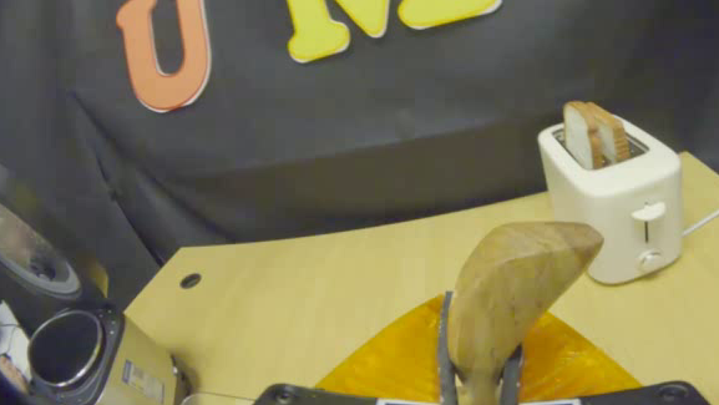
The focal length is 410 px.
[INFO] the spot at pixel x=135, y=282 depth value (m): 1.10
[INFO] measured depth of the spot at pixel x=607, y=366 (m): 0.08
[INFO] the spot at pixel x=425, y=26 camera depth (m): 0.53
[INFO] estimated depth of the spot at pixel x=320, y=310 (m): 0.59
